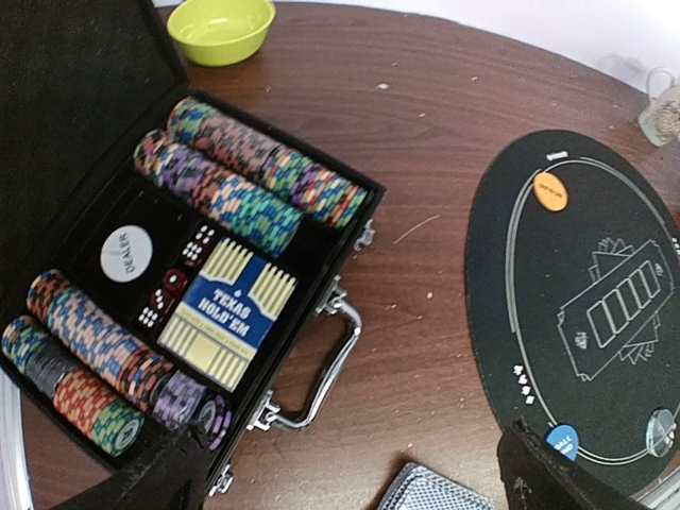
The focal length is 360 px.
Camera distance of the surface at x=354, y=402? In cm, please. about 26.1 centimetres
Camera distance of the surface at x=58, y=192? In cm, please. about 21.4 centimetres
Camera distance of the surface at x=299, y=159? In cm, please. about 26.4 centimetres
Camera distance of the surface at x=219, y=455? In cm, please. about 19.9 centimetres
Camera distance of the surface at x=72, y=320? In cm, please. about 19.4 centimetres
